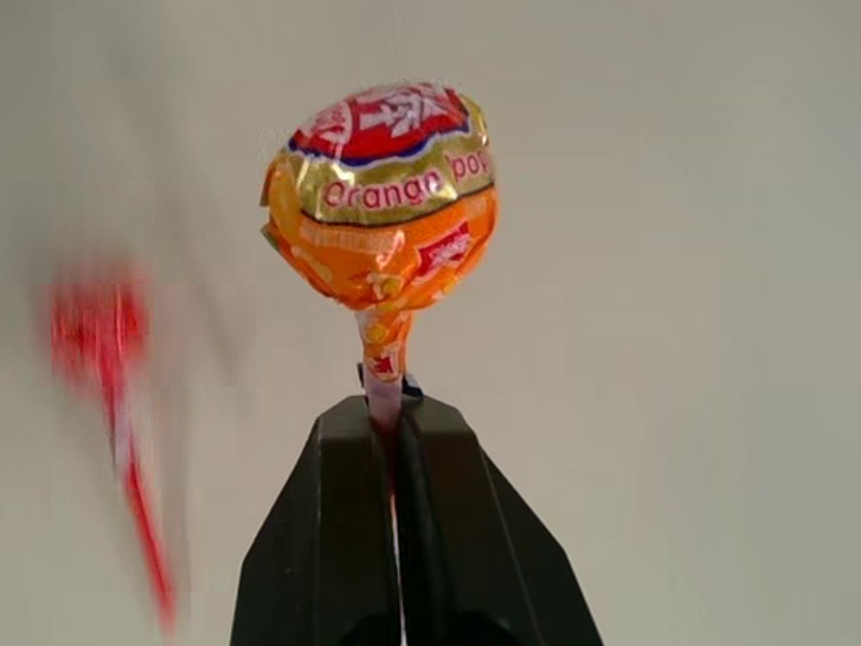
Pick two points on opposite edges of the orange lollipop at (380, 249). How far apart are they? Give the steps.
True span ~ 3.0 cm
Edges: (316, 289), (496, 179)
Apparent span = sqrt((496 - 316)**2 + (289 - 179)**2) = 211 px
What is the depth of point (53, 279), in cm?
18.0
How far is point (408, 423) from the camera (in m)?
0.087
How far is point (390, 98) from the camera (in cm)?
8.7
